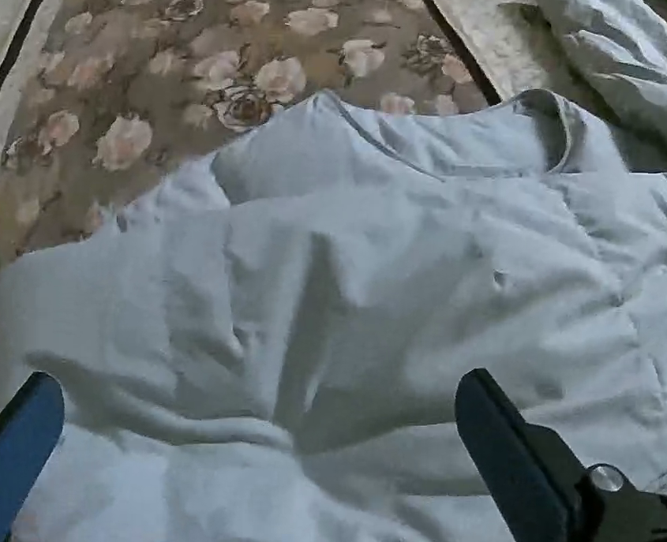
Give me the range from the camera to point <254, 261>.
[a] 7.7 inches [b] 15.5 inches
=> a
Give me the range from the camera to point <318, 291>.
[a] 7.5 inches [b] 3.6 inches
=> a
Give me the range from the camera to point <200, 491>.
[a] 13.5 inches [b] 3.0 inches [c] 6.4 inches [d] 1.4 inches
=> c
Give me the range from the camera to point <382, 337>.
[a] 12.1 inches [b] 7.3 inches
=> b
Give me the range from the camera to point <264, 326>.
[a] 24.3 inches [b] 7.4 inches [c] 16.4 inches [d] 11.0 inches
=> b
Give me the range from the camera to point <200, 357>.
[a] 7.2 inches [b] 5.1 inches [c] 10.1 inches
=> a
